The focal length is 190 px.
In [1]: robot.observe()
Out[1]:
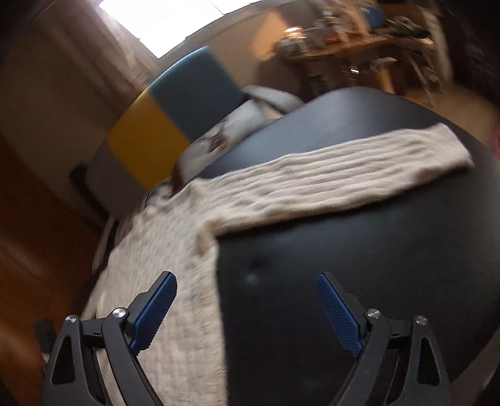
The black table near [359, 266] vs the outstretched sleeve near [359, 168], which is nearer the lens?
the black table
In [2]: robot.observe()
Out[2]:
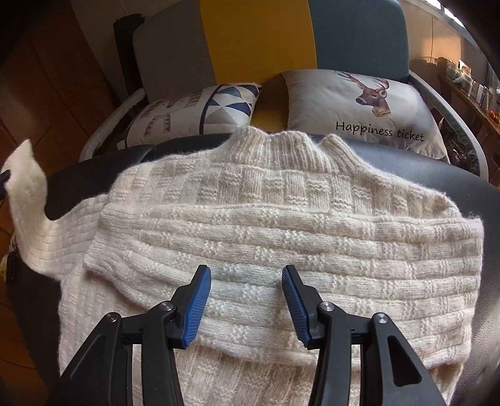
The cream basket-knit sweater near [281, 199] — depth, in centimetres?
16.3 centimeters
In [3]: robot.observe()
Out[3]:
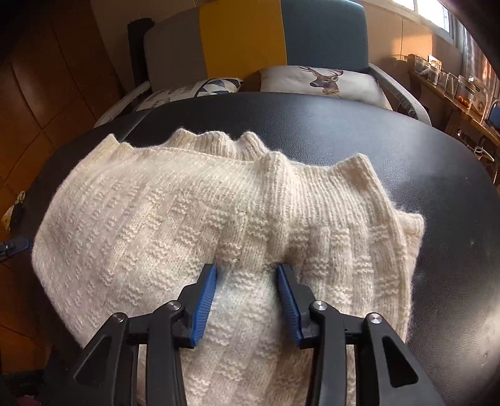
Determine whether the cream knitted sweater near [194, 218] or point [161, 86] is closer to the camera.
the cream knitted sweater near [194, 218]
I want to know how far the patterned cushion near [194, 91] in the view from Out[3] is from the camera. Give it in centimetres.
62.9 centimeters
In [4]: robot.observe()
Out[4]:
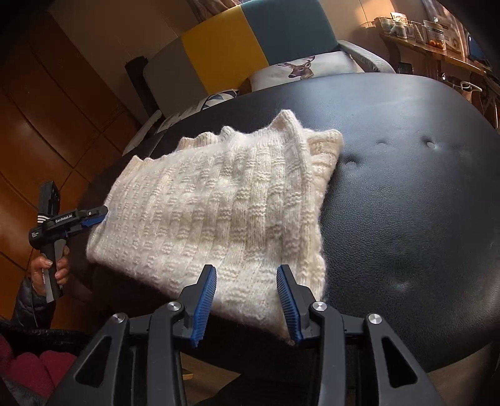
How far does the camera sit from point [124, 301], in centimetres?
24.3 centimeters
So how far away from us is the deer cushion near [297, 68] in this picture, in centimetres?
59.2 centimeters
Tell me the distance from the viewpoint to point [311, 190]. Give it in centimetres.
14.9 centimeters
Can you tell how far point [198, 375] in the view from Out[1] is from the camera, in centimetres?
16.5 centimeters
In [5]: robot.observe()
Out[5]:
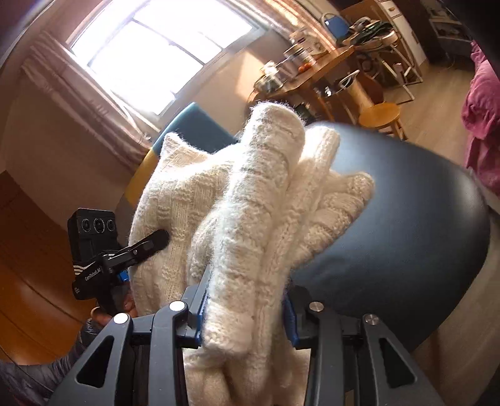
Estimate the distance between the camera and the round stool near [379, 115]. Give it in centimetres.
70.0 centimeters
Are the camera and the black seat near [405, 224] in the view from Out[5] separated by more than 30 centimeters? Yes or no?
no
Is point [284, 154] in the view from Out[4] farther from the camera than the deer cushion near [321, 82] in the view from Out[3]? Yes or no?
no
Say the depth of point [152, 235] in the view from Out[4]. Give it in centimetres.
20.9 centimeters
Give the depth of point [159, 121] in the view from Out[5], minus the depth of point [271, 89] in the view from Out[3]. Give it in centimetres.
61.3 centimeters
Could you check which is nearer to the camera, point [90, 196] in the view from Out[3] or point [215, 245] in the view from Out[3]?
point [215, 245] in the view from Out[3]
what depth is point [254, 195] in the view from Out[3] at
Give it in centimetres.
14.0 centimeters
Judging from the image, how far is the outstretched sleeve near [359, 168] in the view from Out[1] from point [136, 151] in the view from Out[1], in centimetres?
108.3 centimeters
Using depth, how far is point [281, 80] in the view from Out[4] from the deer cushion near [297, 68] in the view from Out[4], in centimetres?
9.4 centimeters
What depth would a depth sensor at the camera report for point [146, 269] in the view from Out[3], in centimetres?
12.0 centimeters
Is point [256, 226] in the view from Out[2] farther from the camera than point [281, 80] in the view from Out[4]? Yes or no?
no
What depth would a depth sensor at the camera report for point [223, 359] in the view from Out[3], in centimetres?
8.9 centimeters
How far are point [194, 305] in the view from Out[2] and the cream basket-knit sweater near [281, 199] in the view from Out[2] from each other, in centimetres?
11.4 centimeters
